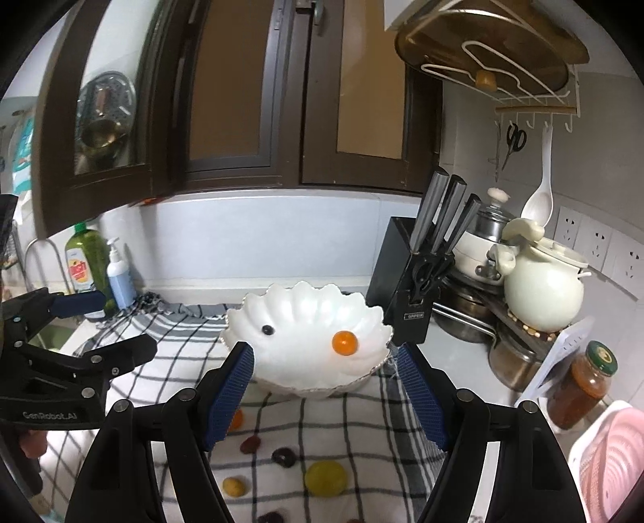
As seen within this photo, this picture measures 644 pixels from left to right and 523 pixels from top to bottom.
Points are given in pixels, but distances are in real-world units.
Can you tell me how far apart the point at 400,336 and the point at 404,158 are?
432 millimetres

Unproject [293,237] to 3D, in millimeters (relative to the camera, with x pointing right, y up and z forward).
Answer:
(-70, 86, 532)

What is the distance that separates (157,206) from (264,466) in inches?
21.03

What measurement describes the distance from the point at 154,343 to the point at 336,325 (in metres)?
0.392

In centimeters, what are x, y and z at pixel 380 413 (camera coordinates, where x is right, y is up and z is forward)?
(8.1, -20.0, 31.9)

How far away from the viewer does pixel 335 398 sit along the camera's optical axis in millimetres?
344

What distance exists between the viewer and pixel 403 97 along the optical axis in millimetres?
495

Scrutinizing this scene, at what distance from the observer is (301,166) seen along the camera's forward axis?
53.3 cm

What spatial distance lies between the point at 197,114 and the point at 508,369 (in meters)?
0.919

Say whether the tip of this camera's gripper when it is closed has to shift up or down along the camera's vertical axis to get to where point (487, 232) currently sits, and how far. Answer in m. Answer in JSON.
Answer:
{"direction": "up", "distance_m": 0.123}

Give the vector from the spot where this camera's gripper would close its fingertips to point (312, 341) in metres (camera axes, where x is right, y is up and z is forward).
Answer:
(-0.026, -0.086, 0.328)

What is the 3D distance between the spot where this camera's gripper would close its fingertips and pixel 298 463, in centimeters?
22.7

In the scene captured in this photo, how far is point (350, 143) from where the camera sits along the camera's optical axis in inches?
20.81

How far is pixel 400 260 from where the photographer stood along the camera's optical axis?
0.391m

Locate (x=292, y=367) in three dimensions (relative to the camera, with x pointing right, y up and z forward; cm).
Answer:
(-5.6, -15.0, 39.1)

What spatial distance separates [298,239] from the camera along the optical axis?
53.6 centimetres

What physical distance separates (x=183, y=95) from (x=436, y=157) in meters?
0.701

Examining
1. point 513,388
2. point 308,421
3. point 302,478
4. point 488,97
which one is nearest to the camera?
point 302,478

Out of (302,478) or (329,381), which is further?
(329,381)

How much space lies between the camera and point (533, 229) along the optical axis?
9.84 inches

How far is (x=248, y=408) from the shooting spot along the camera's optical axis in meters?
0.313

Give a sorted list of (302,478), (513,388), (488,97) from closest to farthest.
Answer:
1. (302,478)
2. (513,388)
3. (488,97)

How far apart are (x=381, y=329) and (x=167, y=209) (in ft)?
1.663

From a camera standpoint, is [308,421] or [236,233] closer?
[308,421]

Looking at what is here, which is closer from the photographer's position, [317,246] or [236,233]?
[236,233]

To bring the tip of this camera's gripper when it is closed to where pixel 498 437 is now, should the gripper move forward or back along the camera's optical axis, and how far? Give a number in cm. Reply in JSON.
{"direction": "back", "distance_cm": 7.4}

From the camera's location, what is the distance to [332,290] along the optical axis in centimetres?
52.1
